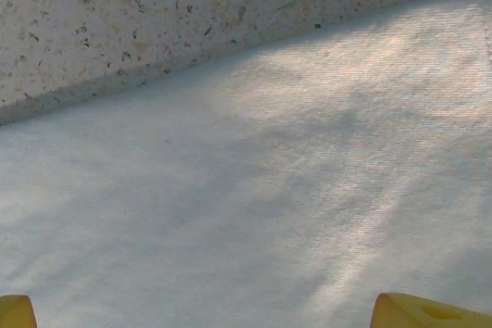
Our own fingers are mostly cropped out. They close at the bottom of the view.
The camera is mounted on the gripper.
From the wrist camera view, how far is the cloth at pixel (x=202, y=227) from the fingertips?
About 2.4 in straight-line.
